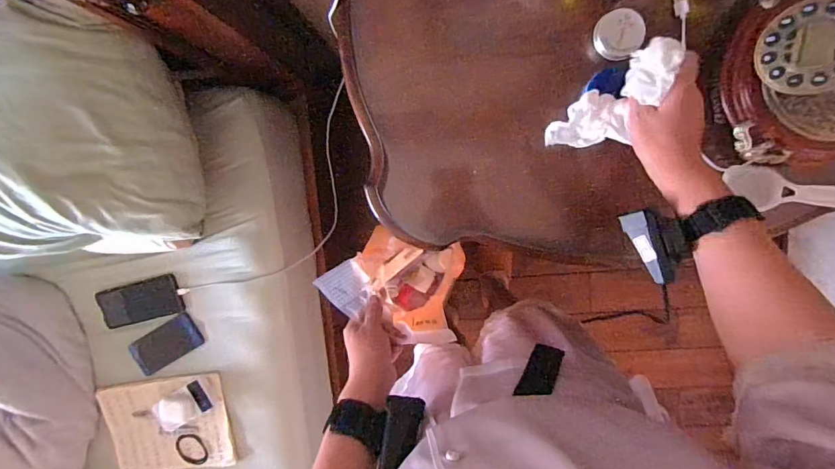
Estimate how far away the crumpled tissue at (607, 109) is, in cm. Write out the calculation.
Edge pixels: (678, 40), (575, 147)
Real span ≈ 15.7 cm
Apparent span = √((678 - 575)² + (147 - 40)²) = 149 px
Focal length ≈ 420 px
Depth = focal length × real span / apparent span = 420 × 15.7 / 149 = 44.3 cm
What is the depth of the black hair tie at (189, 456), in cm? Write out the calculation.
Edge pixels: (175, 450), (208, 450)
Real span ≈ 6.4 cm
Apparent span = 208 - 175 = 33 px
Depth = focal length × real span / apparent span = 420 × 6.4 / 33 = 81.5 cm
